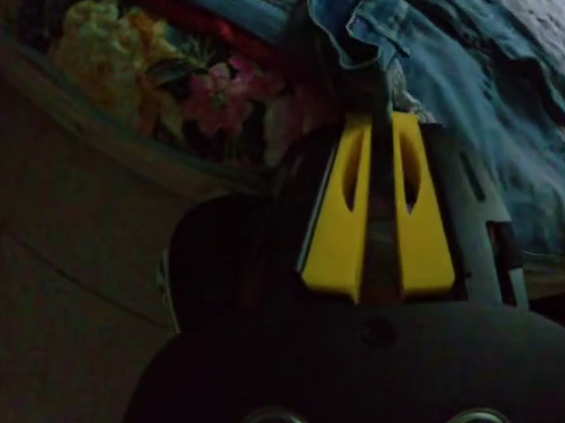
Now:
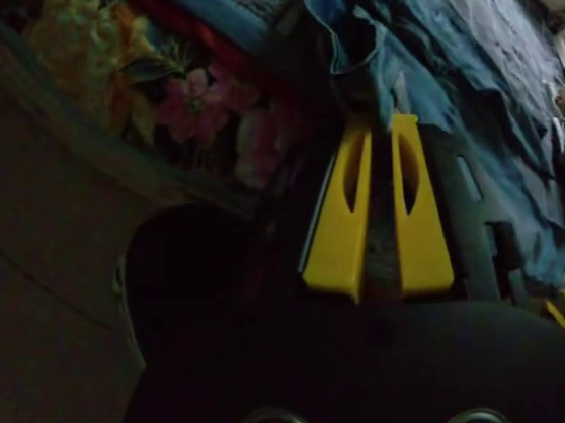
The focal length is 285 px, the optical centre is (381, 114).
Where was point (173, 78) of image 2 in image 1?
[196, 75]
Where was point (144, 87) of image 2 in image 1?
[169, 87]
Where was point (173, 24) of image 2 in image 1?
[191, 24]
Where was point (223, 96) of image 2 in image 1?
[246, 87]
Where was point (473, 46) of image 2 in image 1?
[505, 15]
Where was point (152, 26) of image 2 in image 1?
[171, 29]
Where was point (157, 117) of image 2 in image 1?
[184, 114]
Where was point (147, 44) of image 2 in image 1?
[167, 45]
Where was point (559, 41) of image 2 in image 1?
out of view
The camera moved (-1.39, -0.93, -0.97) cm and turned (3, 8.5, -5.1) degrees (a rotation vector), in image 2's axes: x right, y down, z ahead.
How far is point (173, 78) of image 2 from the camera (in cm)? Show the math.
Match in image 1: (196, 75)
Lens distortion: too large to triangulate
Estimated depth ≈ 21.7 cm
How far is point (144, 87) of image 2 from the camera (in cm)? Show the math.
Match in image 1: (169, 87)
Lens distortion: too large to triangulate
Estimated depth ≈ 20.3 cm
